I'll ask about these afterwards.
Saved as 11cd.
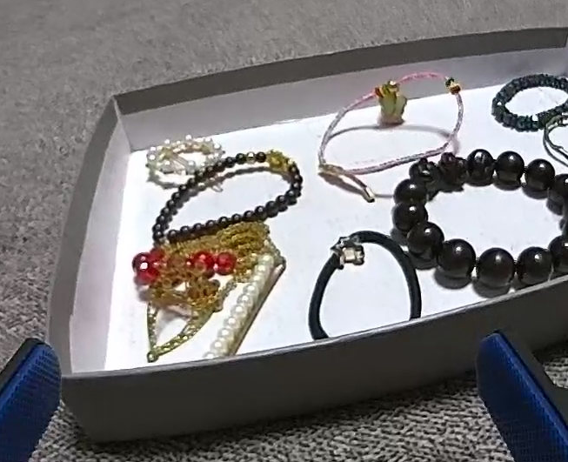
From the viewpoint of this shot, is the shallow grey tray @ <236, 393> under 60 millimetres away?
No.
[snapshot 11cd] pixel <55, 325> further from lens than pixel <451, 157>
No.
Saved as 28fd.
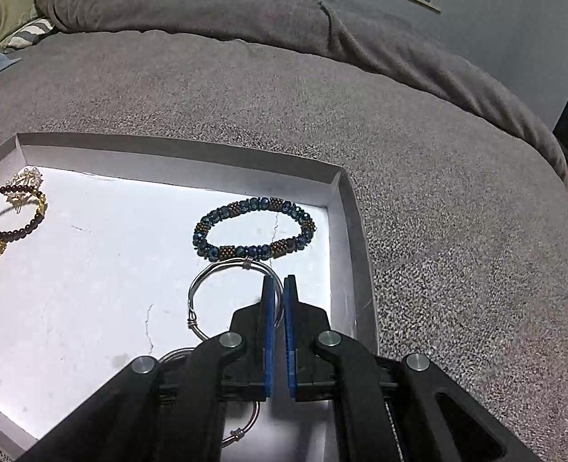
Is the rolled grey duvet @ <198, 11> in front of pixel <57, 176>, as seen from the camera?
No.
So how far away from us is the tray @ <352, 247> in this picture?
Around 138 millimetres.
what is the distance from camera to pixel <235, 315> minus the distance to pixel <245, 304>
Around -37 millimetres.
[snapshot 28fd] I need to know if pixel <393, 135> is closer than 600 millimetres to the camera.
Yes.
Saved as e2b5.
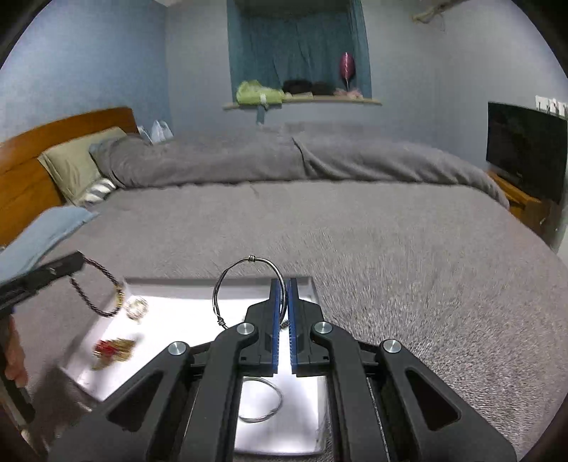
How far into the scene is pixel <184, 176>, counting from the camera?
Around 749 millimetres.
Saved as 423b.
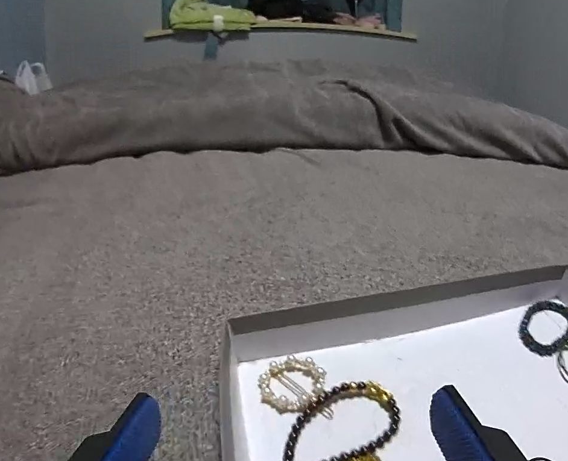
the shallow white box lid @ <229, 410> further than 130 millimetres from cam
Yes.
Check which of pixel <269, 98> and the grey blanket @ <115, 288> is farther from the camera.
Pixel <269, 98>.
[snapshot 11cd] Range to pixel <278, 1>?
Around 479 millimetres.
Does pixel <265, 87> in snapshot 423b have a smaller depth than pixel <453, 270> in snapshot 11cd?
No.
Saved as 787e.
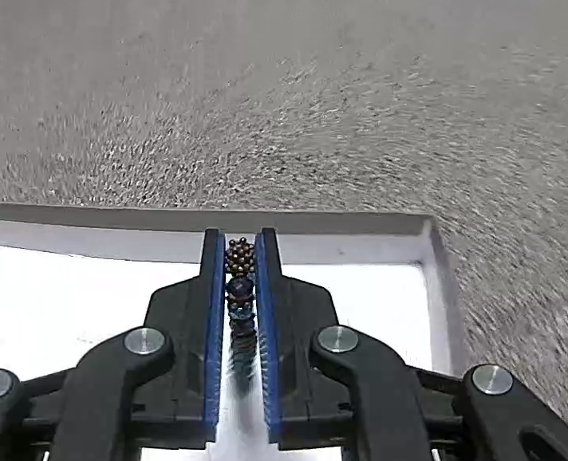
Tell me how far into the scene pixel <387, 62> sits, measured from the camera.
Around 369 millimetres.
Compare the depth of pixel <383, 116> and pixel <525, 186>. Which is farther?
Pixel <383, 116>.
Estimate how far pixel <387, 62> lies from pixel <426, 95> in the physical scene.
Around 53 millimetres.
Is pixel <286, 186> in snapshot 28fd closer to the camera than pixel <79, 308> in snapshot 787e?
Yes.
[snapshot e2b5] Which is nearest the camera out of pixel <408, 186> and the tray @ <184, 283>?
The tray @ <184, 283>.
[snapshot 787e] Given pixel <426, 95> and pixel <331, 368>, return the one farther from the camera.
Pixel <426, 95>.
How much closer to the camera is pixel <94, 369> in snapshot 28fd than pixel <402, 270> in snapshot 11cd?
104 millimetres.
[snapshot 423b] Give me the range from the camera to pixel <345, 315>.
Around 230 millimetres.
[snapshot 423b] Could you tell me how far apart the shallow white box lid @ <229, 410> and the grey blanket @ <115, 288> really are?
Around 187 millimetres.
